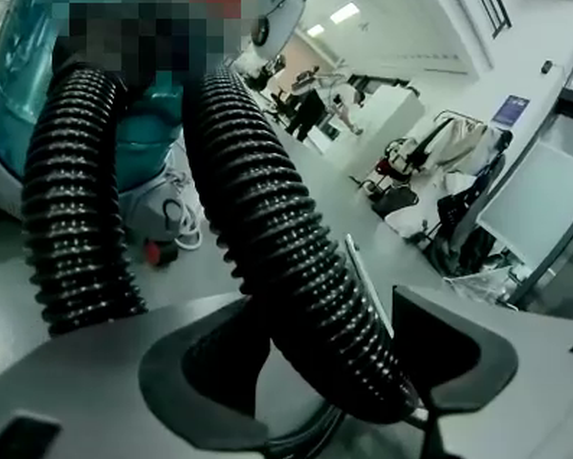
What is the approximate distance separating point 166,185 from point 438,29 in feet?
12.38

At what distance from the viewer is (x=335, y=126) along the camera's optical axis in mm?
5293

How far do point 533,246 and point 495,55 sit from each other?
2.58 m

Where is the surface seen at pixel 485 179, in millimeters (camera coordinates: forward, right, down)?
(1473, 1817, -387)

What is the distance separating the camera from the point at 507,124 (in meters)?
1.44

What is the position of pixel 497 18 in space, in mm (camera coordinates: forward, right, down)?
(1278, 2917, -2941)

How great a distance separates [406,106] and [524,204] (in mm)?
2004

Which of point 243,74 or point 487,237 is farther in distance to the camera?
point 243,74

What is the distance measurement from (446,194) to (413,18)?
278.9 centimetres

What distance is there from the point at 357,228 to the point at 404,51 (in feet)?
13.73

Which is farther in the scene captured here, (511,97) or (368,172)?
(368,172)

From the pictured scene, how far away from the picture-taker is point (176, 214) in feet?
1.05

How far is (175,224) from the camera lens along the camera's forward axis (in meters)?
0.32

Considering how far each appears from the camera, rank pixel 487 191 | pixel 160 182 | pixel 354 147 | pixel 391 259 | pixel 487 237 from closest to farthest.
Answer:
1. pixel 160 182
2. pixel 391 259
3. pixel 487 191
4. pixel 487 237
5. pixel 354 147

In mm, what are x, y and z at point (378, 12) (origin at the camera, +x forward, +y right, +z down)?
(2328, 1398, -3604)

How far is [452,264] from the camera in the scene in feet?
5.49

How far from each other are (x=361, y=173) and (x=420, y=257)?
171.9 cm

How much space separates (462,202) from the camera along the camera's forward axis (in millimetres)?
1568

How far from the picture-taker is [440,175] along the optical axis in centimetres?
175.3

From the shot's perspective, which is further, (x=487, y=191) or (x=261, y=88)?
(x=261, y=88)

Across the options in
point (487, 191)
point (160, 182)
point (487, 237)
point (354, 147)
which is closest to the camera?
point (160, 182)

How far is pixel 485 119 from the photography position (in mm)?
1672

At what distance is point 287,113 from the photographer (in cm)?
368.4
